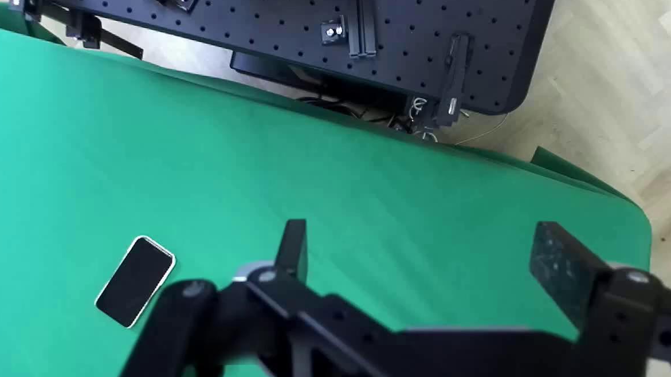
the depth at the green counter @ (399, 191) in inches? Round it. Return JSON.
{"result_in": 26}
the depth at the surface at (101, 240) in inches? Round it. Return JSON.
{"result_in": 28}
the depth at the surface at (535, 13) in inches? Round it. Return JSON.
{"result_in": 22}
the depth at the surface at (580, 136) in inches? Round it. Return JSON.
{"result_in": 58}
the depth at the surface at (623, 14) in inches? Round it. Return JSON.
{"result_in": 55}
